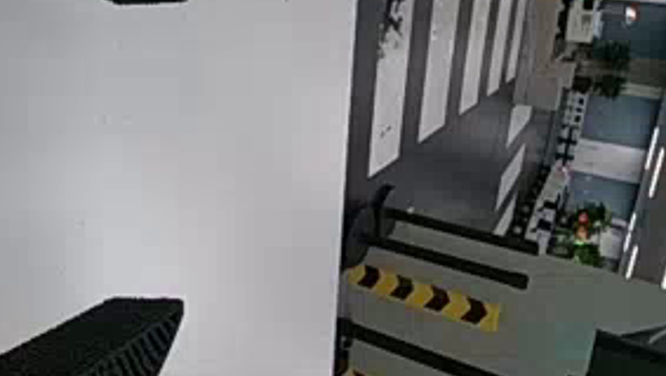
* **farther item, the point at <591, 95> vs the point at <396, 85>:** The point at <591, 95>
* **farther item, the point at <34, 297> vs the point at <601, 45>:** The point at <601, 45>
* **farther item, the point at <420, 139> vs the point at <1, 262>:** The point at <420, 139>
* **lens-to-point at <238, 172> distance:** 0.47 m
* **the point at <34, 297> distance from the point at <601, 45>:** 15.52 m
